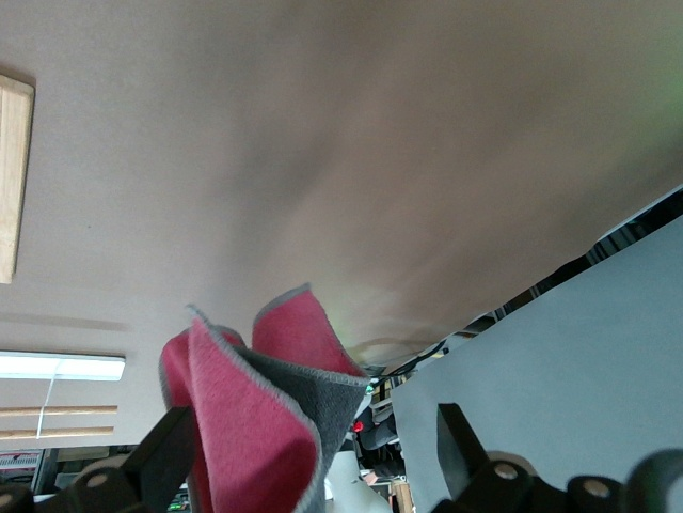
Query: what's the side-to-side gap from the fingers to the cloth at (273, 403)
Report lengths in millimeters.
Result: Close to 21 mm left.
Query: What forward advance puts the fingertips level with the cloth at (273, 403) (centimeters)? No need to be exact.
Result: I'd say 2 cm.
